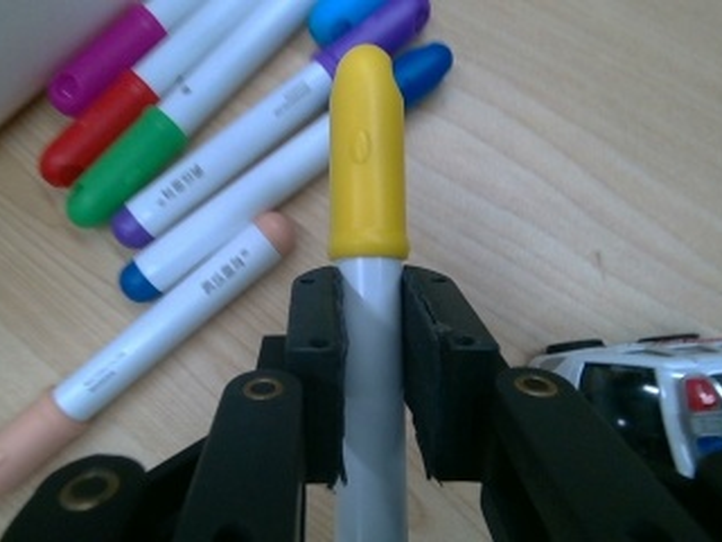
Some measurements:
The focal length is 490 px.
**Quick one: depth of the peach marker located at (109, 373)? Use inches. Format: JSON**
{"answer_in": 5.5}

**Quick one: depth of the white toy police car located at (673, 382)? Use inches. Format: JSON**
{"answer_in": 4.8}

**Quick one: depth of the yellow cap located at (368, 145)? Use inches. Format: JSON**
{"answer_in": 3.8}

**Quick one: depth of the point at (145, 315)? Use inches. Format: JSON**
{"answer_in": 5.8}

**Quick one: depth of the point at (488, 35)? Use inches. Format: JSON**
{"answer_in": 7.3}

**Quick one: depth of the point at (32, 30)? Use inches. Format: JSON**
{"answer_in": 5.7}

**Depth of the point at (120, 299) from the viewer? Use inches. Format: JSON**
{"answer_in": 6.2}

